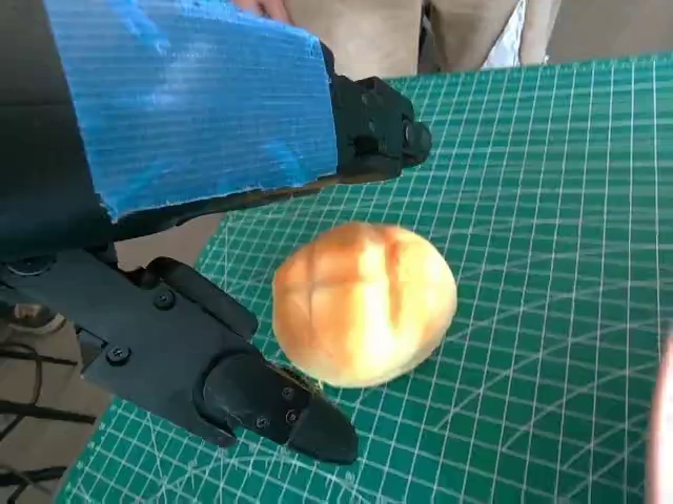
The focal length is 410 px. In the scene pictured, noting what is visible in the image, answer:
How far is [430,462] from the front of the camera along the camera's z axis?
0.505ft

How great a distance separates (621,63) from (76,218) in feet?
0.940

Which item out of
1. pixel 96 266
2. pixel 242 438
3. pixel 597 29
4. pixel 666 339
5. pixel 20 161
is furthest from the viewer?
pixel 597 29

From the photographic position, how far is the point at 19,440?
45.93 inches

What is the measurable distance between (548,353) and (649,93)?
0.157m

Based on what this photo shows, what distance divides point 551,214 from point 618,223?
27mm

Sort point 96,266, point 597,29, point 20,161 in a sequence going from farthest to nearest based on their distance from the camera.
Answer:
point 597,29 > point 96,266 > point 20,161

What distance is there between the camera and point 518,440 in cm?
14.8

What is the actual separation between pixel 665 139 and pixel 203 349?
22.9 centimetres

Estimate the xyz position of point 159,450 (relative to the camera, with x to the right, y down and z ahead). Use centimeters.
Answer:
(-8.4, 9.5, 19.6)

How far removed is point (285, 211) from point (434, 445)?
0.161 metres

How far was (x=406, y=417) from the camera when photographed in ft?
0.545

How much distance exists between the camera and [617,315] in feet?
0.523

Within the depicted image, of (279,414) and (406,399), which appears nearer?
(279,414)

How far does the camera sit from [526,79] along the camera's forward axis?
9.98 inches

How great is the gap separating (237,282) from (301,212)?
5.8 cm

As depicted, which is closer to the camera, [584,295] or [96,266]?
[96,266]

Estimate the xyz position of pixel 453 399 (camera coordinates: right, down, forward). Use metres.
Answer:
(0.047, 0.058, 0.164)

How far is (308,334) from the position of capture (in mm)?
142

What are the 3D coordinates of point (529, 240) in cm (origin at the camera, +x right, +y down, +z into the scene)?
(9.0, -0.6, 19.1)

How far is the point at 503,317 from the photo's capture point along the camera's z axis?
17.5 cm

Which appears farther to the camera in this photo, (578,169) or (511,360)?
(578,169)

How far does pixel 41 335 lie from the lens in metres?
1.437
